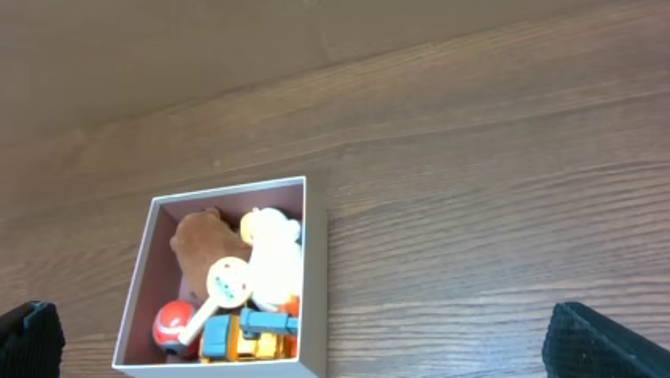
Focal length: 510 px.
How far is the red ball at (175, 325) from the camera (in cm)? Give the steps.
Real span: about 5.2 cm
Endpoints: (175, 301), (175, 353)
Span in the image = 353 - 301 = 52 px
Distance from the camera = focal length * real span / span in the image = 510 * 5.2 / 52 = 51.0 cm
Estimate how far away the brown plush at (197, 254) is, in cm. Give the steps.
Real span: about 6.9 cm
Endpoints: (180, 270), (229, 228)
Span in the image = sqrt((229 - 180)^2 + (270 - 228)^2) = 65 px
Distance from the camera = focal length * real span / span in the image = 510 * 6.9 / 65 = 54.1 cm
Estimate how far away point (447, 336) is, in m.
0.493
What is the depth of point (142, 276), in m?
0.556
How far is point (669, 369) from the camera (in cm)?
6.6
